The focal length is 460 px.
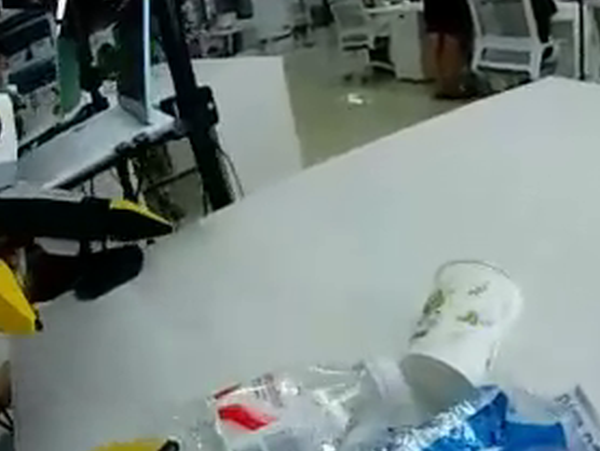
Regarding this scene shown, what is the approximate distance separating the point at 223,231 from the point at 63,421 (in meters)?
0.31

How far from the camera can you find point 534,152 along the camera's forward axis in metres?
0.58

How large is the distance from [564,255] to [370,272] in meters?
0.19

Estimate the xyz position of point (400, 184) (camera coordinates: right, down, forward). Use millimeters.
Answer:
(128, -53, 574)

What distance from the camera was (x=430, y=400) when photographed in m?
0.27

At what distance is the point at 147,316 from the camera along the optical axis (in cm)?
44.7

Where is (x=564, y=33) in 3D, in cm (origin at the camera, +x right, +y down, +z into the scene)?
(187.0, -147.9, 274.4)

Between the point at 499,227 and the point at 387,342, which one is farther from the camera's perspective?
the point at 499,227

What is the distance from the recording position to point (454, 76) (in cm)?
325.9

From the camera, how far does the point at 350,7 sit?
4543 millimetres

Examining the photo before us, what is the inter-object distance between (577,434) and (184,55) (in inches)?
26.05

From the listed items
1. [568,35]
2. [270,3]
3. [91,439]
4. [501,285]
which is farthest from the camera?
[270,3]

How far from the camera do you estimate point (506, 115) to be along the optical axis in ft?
2.43

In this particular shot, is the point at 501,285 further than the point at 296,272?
No

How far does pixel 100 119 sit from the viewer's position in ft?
2.30

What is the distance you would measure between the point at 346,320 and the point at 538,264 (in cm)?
18.2

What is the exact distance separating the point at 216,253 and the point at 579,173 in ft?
1.52

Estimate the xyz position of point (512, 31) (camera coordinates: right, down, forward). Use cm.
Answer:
(121.6, -120.1, 234.7)

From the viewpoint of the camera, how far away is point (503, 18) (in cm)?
234.8

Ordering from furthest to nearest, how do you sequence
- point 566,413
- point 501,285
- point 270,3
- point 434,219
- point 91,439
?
point 270,3 > point 434,219 > point 91,439 > point 501,285 > point 566,413

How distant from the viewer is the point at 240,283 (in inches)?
18.11

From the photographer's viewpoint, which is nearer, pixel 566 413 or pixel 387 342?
pixel 566 413

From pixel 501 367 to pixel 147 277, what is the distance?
1.305ft
